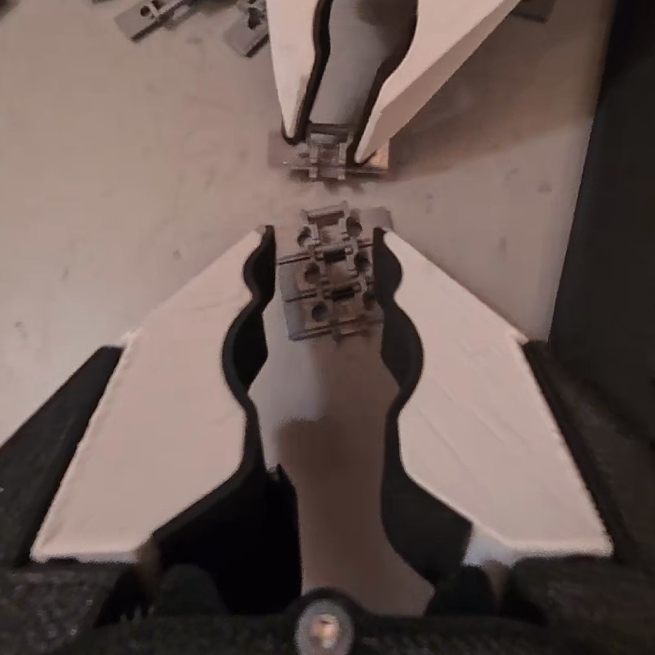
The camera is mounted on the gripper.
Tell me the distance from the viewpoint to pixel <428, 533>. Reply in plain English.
The depth of pixel <428, 533> is 7.5 centimeters.
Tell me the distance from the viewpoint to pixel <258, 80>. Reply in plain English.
The depth of pixel <258, 80> is 18.3 centimeters.
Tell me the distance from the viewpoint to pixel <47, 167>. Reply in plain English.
The depth of pixel <47, 167> is 18.2 centimeters.
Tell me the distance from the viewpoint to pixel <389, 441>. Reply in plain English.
The depth of pixel <389, 441> is 7.9 centimeters.
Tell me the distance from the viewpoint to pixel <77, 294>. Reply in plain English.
The depth of pixel <77, 294> is 17.3 centimeters.
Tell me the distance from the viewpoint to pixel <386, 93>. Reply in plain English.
The depth of pixel <386, 93> is 13.8 centimeters.
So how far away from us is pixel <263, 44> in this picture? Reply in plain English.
Pixel <263, 44> has a depth from the camera of 18.5 centimeters.
